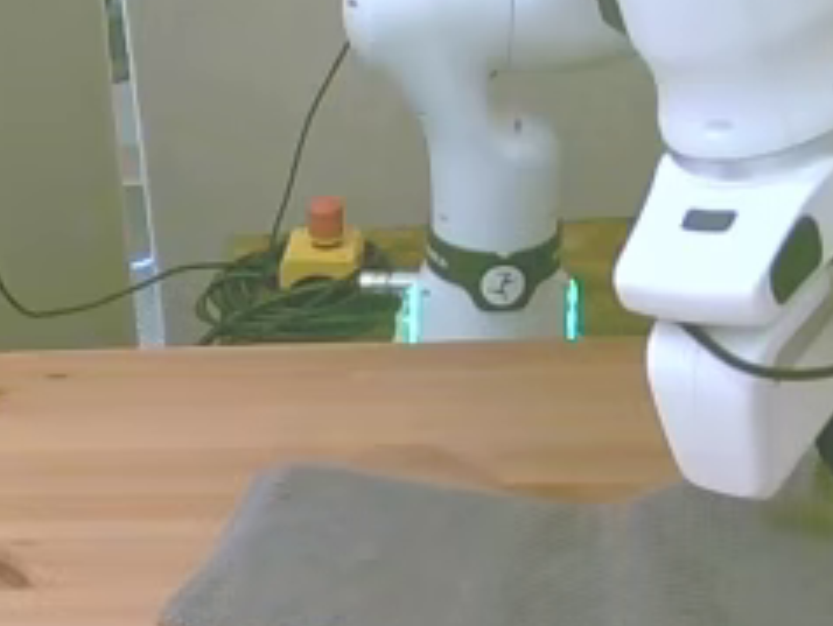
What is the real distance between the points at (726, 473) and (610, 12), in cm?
18.7
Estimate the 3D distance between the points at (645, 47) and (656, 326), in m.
0.103
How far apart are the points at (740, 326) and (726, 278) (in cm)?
2.2
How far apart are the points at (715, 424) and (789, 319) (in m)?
0.052
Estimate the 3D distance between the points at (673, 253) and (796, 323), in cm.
6.4
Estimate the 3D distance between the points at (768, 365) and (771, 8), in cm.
13.4
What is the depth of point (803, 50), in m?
0.476
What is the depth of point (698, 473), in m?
0.545
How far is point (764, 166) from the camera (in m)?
0.499
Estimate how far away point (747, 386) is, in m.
0.506
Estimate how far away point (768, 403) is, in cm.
52.7
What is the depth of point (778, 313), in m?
0.505
